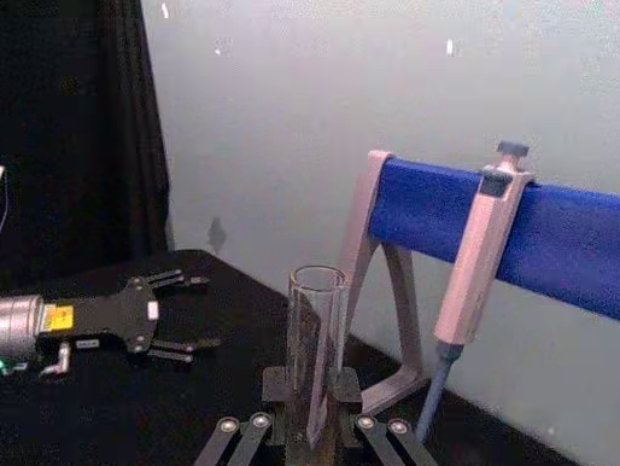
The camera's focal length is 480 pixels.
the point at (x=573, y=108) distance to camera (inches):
15
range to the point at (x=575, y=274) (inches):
11
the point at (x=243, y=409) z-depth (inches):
20
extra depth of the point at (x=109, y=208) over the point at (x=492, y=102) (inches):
22
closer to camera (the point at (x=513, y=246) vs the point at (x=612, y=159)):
point at (x=513, y=246)
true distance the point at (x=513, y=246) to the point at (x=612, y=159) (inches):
5
